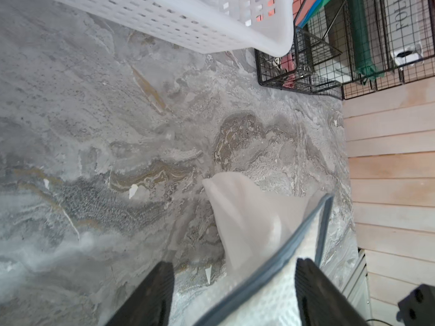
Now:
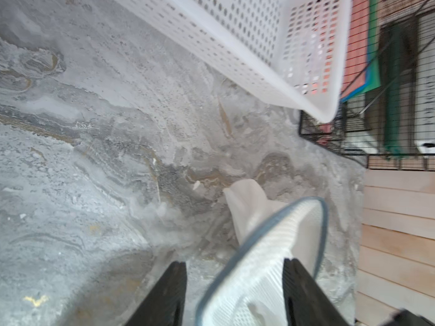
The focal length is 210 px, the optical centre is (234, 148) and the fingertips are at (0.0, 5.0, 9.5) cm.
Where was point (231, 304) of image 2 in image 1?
out of view
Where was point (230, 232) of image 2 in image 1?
[202, 229]
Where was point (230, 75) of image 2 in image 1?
[139, 25]
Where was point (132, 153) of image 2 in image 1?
out of view
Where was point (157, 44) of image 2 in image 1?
out of view
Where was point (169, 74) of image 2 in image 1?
[24, 44]
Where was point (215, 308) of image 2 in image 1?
out of view
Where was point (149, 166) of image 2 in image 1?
[40, 194]
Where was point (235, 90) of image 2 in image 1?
[153, 46]
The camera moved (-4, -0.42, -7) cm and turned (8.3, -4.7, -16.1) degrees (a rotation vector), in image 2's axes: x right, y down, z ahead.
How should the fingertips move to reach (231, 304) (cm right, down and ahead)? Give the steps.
In image 1: out of view, so can't triangulate
Depth by eye ≈ 15.2 cm
Right of the camera ≈ -0.2 cm
Down from the camera ≈ 10.6 cm
Offset = (right, down, depth) − fingertips = (-0.2, 10.6, 15.2) − (0.0, 5.0, 9.5) = (-0.2, 5.6, 5.7) cm
Would the fingertips close on that exact spot? no
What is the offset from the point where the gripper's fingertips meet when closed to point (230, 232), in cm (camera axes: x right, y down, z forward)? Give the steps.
In image 1: (202, 229)
Lens distortion: small
Without the rotation = (202, 229) rotated by (-8.3, 4.7, 16.1) degrees = (191, 254)
Disparity in x = 191 − 230 = -39 px
Pixels from centre = 191 − 234 = -43 px
Depth = (focal length × move right − pixels from centre × move ahead) / disparity = (210 × (-4) − (-43) × (-7)) / (-39) = (-840 − 301) / (-39) = -1141 / (-39) = 29.3 cm
Right of the camera ≈ -0.4 cm
Down from the camera ≈ 11.0 cm
Offset = (right, down, depth) − fingertips = (-0.4, 11.0, 29.3) − (0.0, 5.0, 9.5) = (-0.4, 6.0, 19.8) cm
Would the fingertips close on that exact spot? no
